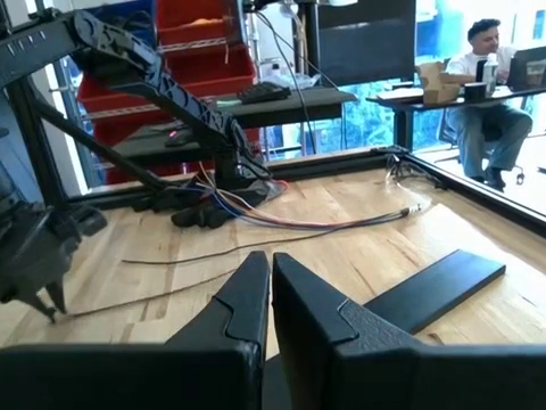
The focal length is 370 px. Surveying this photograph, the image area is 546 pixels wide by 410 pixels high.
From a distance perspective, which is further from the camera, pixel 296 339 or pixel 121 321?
pixel 121 321

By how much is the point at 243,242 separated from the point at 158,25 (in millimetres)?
2587

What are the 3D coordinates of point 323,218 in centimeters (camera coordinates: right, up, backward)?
(7.7, -2.1, -59.0)

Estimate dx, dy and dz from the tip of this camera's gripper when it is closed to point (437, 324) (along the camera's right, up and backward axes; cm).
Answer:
(14.9, -9.0, -24.0)

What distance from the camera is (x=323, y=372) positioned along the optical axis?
0.063 m

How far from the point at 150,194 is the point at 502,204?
1.964 ft

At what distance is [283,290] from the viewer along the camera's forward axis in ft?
0.284

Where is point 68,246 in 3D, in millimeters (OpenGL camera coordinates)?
(-198, -40, -338)

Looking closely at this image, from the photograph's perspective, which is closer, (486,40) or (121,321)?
(121,321)

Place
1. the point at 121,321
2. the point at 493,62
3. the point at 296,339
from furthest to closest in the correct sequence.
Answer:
the point at 493,62
the point at 121,321
the point at 296,339

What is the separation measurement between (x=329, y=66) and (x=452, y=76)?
4.350 ft

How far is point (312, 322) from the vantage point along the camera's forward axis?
68mm

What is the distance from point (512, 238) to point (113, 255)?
1.770 ft

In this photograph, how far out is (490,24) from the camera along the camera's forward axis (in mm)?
2543

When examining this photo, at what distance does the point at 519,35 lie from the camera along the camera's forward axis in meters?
3.345

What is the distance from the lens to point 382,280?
1.381ft

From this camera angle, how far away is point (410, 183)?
2.262 ft

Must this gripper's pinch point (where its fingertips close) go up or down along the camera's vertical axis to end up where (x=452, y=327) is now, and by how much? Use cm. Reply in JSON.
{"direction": "down", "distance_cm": 9.1}

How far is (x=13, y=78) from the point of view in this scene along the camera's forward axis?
0.327 m

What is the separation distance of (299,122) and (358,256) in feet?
2.472

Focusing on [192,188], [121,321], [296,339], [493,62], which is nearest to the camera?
[296,339]

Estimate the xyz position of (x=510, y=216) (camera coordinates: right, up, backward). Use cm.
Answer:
(32.4, -1.7, -53.7)

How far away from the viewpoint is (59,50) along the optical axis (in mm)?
374

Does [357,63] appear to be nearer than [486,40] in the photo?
No

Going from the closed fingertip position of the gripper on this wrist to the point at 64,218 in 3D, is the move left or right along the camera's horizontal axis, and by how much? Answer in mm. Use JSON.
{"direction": "left", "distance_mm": 216}

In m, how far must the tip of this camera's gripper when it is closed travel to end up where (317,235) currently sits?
0.433

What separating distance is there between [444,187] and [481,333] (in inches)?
14.55
